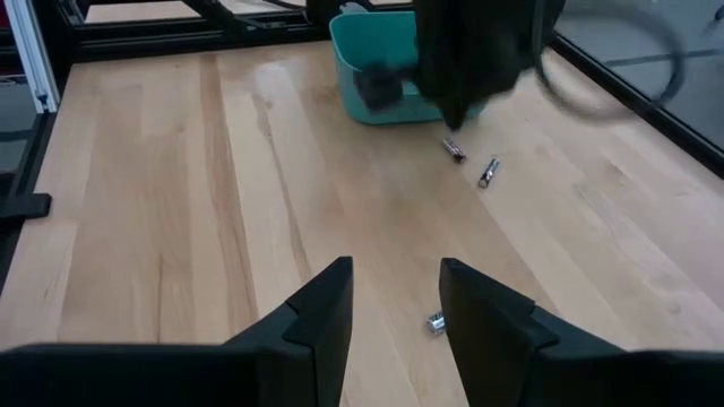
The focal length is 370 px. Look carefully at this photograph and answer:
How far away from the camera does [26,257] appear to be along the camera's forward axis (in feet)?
0.979

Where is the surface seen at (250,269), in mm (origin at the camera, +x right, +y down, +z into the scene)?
(-96, 54, 307)

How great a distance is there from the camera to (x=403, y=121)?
17.47 inches

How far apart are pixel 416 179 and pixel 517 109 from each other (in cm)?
20.7

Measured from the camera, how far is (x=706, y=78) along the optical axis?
234.9 cm

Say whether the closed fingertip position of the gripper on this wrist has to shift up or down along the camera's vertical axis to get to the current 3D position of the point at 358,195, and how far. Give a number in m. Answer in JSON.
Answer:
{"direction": "up", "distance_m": 0.030}

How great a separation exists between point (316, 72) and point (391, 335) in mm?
378

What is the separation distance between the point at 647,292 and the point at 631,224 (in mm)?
80

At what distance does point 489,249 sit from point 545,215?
3.22 inches

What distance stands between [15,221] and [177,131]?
165 millimetres

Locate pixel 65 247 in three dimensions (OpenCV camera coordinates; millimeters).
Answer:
(-255, 35, 307)

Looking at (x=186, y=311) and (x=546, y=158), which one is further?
(x=546, y=158)

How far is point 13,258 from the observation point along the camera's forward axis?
0.297m

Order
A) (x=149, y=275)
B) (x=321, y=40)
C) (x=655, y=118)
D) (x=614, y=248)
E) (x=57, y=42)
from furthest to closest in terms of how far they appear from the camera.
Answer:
(x=321, y=40) > (x=655, y=118) > (x=57, y=42) > (x=614, y=248) > (x=149, y=275)

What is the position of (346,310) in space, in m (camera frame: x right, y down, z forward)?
(-0.004, 0.024, 0.085)

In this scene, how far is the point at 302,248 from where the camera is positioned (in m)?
0.324

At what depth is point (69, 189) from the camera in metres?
0.347

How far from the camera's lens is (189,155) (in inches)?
15.27

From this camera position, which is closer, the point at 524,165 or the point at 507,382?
the point at 507,382

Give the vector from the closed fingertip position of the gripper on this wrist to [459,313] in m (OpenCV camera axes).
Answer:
(0.012, 0.008, -0.021)

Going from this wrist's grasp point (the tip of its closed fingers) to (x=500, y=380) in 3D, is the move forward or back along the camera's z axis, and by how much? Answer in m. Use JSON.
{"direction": "back", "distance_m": 0.040}

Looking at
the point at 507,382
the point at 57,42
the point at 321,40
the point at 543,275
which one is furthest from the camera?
the point at 321,40

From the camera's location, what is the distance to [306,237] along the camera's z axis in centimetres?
33.2

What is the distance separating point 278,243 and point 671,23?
3894mm

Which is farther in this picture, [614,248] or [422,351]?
[614,248]

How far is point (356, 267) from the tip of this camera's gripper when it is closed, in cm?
21.0

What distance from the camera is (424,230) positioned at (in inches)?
13.68
